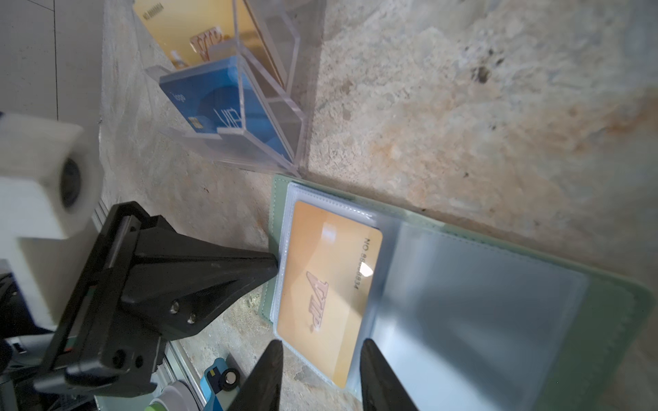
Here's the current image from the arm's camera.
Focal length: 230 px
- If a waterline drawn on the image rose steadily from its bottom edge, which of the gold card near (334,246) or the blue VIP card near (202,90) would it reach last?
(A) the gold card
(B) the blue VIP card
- (B) the blue VIP card
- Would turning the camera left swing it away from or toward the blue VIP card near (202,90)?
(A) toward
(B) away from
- (A) toward
